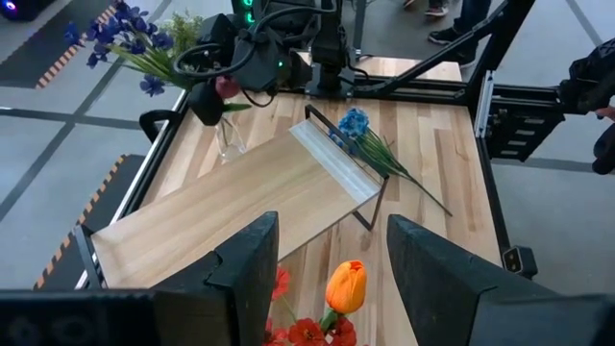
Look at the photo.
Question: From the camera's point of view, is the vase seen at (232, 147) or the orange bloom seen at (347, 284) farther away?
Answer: The vase.

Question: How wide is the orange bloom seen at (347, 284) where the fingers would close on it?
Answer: Around 1.3 inches.

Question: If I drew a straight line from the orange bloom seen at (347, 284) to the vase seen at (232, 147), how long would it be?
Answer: Around 21.6 inches.

